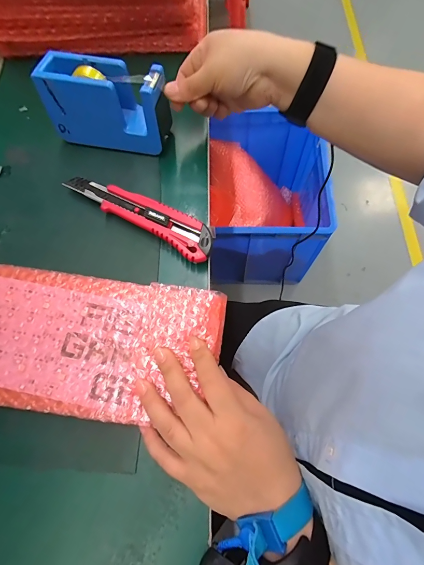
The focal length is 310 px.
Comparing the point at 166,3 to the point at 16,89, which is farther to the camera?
the point at 16,89

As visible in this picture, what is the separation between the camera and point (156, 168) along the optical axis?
0.364 meters

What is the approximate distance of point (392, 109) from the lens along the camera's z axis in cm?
28.6

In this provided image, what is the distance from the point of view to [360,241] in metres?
1.130

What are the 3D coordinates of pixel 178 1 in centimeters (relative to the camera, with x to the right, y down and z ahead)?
(-4.0, -33.2, 36.7)

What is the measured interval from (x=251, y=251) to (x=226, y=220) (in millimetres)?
115

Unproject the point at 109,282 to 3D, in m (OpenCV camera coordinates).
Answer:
(-0.097, 0.000, 0.294)

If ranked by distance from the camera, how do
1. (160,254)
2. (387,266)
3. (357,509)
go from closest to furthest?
1. (357,509)
2. (160,254)
3. (387,266)

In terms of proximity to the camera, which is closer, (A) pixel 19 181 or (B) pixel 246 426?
(B) pixel 246 426

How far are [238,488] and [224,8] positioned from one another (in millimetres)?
1911

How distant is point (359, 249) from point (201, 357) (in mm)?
1041

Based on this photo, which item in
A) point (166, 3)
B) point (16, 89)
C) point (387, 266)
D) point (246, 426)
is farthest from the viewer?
point (387, 266)

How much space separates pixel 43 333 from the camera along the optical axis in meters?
0.277

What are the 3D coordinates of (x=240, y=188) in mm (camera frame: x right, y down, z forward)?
(89, -292, 963)

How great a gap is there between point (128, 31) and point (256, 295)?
32.50 inches

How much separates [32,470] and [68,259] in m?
0.196

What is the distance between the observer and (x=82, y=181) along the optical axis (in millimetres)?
344

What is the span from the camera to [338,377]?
22.4 centimetres

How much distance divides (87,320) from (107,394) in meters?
0.068

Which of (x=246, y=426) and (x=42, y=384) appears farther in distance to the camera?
(x=42, y=384)

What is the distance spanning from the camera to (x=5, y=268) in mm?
300

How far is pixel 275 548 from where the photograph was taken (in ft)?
0.719

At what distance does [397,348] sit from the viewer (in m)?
0.183
